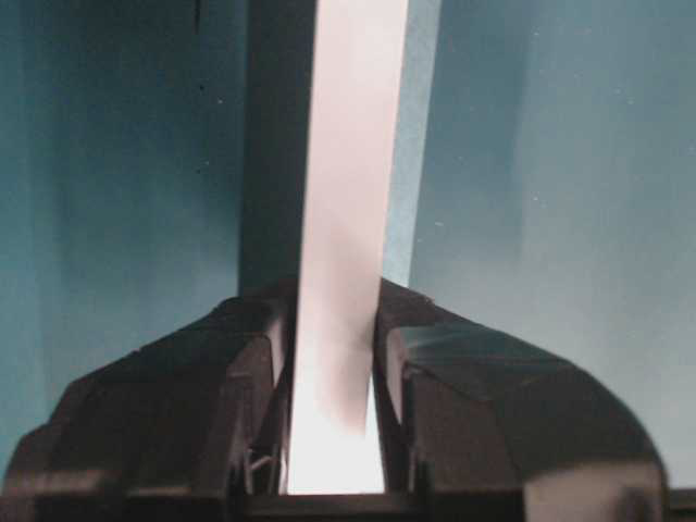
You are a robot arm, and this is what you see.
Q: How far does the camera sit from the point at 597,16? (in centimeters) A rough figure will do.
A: ~16 cm.
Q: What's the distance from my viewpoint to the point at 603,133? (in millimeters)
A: ~166 mm.
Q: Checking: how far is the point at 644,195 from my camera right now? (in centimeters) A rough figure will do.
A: ~17 cm.
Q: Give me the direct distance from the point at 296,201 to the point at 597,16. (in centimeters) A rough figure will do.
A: ~8 cm.
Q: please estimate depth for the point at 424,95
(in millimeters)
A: ~165 mm.
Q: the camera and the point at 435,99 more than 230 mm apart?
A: Nope.
